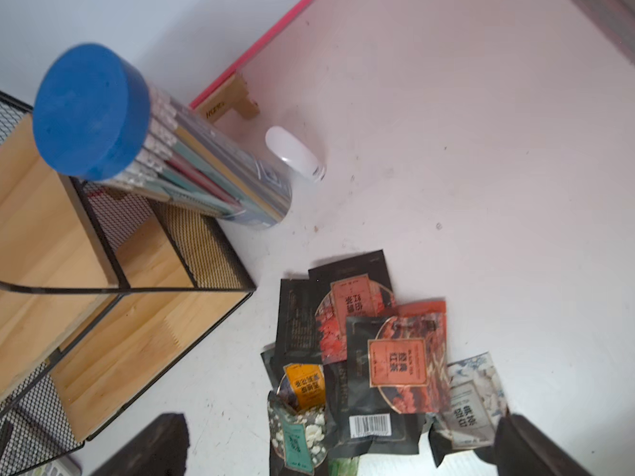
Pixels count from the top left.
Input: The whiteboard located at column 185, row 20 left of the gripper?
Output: yes
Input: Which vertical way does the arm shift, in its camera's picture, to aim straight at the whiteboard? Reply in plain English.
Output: Camera frame says up.
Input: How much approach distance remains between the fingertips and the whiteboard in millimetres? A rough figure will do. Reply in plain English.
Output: About 285 mm.
